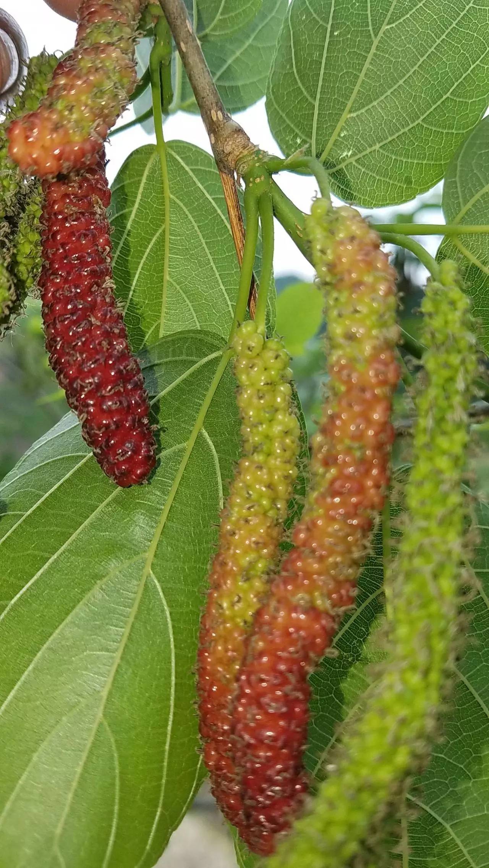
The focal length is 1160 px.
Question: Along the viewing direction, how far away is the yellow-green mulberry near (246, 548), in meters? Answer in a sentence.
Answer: The yellow-green mulberry near (246, 548) has a depth from the camera of 0.170 m.

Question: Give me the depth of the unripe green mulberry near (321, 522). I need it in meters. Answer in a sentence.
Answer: The unripe green mulberry near (321, 522) is at a depth of 0.159 m.

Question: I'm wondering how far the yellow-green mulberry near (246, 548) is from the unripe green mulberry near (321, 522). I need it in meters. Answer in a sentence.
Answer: The distance from the unripe green mulberry near (321, 522) to the yellow-green mulberry near (246, 548) is 0.016 m.

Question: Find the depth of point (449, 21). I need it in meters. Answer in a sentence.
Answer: The distance from the camera to point (449, 21) is 0.199 m.

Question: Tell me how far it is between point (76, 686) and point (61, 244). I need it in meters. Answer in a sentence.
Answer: Measured point to point, point (76, 686) and point (61, 244) are 0.071 m apart.

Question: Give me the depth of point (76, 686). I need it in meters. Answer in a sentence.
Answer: The distance from the camera to point (76, 686) is 0.189 m.

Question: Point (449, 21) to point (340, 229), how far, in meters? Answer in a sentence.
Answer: Measured in 3D, the distance from point (449, 21) to point (340, 229) is 0.057 m.

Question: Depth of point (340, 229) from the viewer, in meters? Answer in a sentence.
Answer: From where the picture was taken, point (340, 229) is about 0.166 m away.

